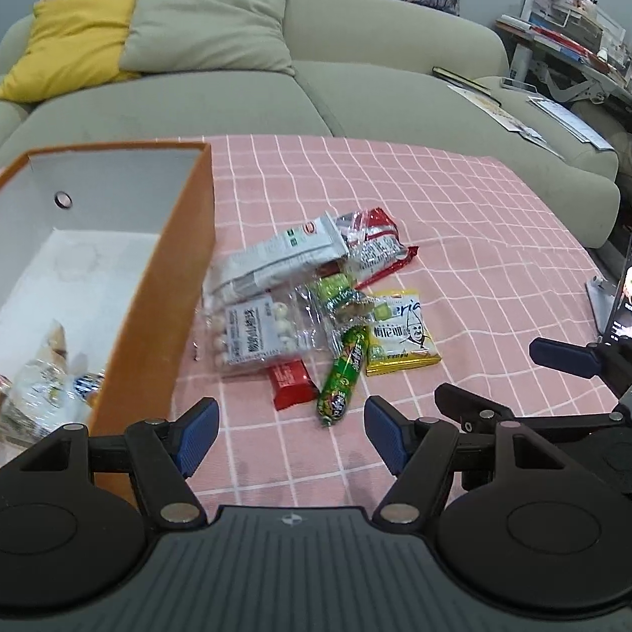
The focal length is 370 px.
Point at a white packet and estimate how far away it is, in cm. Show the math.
Position in the image: (262, 266)
Opposite edges: (203, 292), (340, 234)
Size in the image = sqrt((340 - 203)**2 + (292 - 234)**2) = 149 px
Real size ~ 14.0 cm
Distance from the camera = focal length * real size / size in the image = 370 * 14.0 / 149 = 34.8 cm
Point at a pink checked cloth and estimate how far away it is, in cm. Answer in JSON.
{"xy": [499, 275], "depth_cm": 41.3}
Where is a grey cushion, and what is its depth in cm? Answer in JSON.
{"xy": [212, 101], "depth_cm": 66.7}
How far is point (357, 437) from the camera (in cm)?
27.9
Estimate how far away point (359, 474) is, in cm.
26.0
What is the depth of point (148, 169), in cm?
33.1
